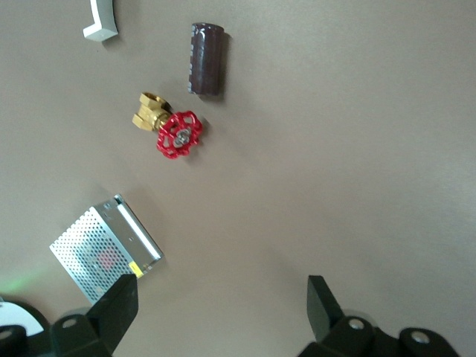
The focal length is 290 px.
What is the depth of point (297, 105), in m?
0.272
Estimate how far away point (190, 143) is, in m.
0.297
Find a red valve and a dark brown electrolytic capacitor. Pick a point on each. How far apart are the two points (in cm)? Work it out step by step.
Red valve: at (179, 133), depth ≈ 27.5 cm
Dark brown electrolytic capacitor: at (207, 35), depth ≈ 25.5 cm
Difference in the image plane ≈ 8.9 cm
Depth difference = 27.5 − 25.5 = 2.0 cm
Straight-line distance = √(difference in the image plane² + depth difference²) = √(8.9² + 2.0²) = 9.1 cm
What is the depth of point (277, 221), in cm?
30.7
